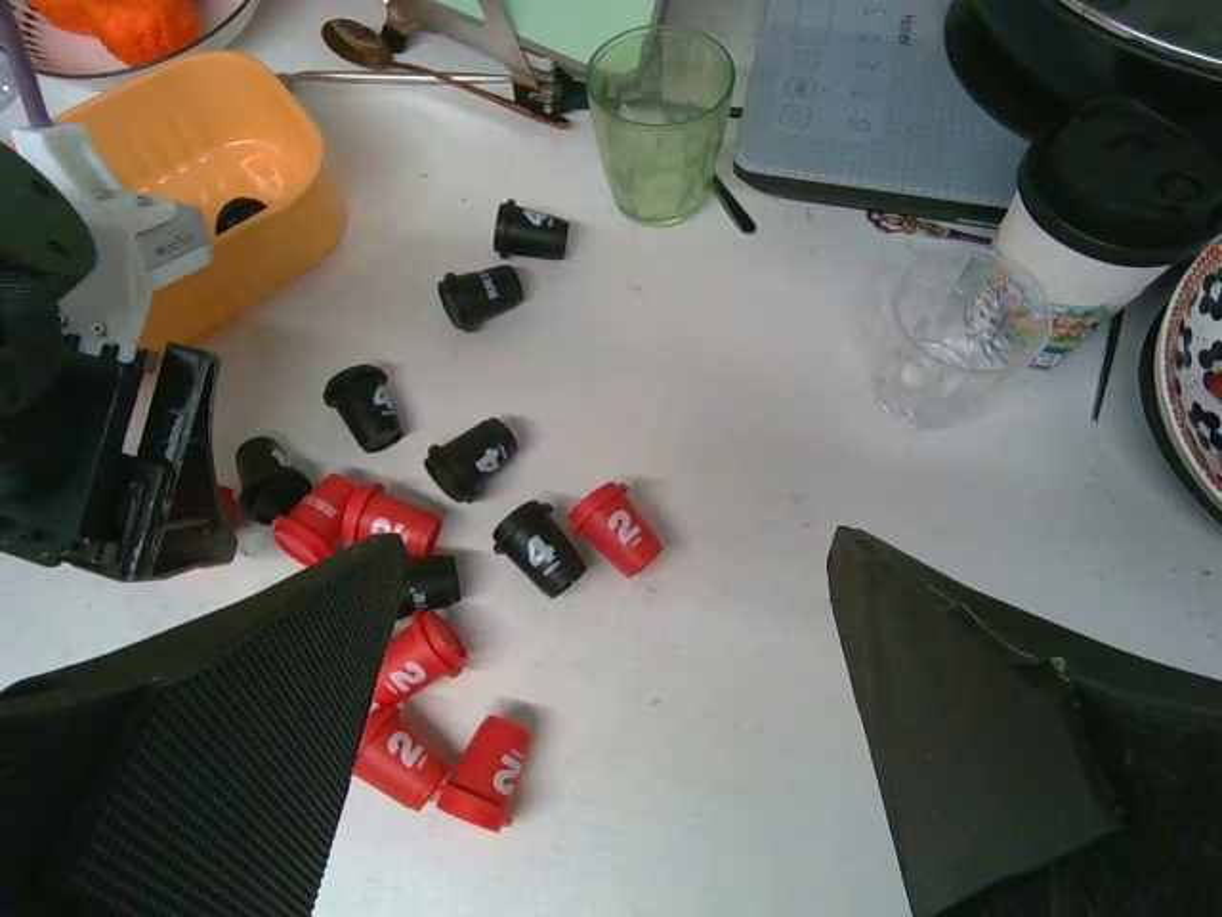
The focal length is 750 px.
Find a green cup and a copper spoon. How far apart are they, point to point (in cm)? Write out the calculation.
Green cup: pixel (659, 81), depth ≈ 45.5 cm
Copper spoon: pixel (346, 37), depth ≈ 54.7 cm
Gap in the image plane ≈ 23.9 cm
Depth gap = 54.7 - 45.5 = 9.2 cm
Total distance = √(gap in the image plane² + depth gap²) = √(23.9² + 9.2²) = 25.6 cm
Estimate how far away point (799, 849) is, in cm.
32.9
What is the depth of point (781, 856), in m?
0.328
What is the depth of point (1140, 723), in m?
0.060
